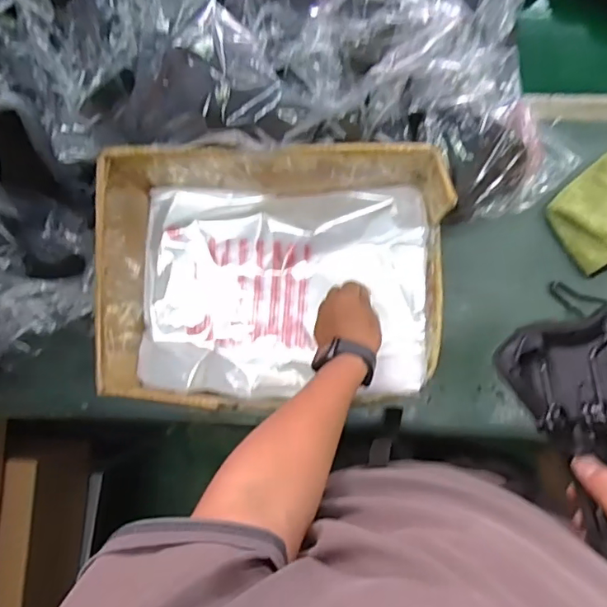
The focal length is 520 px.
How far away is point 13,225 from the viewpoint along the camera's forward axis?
0.673 meters

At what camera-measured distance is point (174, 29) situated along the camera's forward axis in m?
0.516

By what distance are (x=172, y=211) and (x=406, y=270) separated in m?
0.348

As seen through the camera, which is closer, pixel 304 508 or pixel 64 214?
pixel 304 508

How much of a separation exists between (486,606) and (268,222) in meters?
0.590

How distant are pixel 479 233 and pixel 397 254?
0.148m

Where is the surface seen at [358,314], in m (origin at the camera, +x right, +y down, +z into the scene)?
(0.070, 0.014, 0.659)

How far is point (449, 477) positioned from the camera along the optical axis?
479mm

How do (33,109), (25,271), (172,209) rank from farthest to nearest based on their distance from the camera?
(172,209) > (25,271) > (33,109)

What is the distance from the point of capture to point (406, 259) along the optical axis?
0.739 metres

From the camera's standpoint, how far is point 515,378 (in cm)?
52.7

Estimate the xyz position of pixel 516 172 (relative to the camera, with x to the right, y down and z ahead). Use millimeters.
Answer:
(312, -191, 753)

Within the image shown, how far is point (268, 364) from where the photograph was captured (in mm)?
745

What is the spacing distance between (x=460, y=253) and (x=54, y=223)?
1.927 feet

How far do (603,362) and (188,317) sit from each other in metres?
0.527

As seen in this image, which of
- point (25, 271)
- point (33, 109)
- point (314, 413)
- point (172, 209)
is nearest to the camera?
point (314, 413)

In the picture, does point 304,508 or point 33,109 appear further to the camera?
point 33,109

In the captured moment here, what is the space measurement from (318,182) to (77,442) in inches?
29.09

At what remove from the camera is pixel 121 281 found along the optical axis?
663mm

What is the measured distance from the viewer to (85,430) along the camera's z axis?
1.084m

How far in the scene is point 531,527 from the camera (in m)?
0.369

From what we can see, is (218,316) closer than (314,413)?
No

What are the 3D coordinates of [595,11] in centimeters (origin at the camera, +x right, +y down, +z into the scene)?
(48.8, -48.8, 86.1)
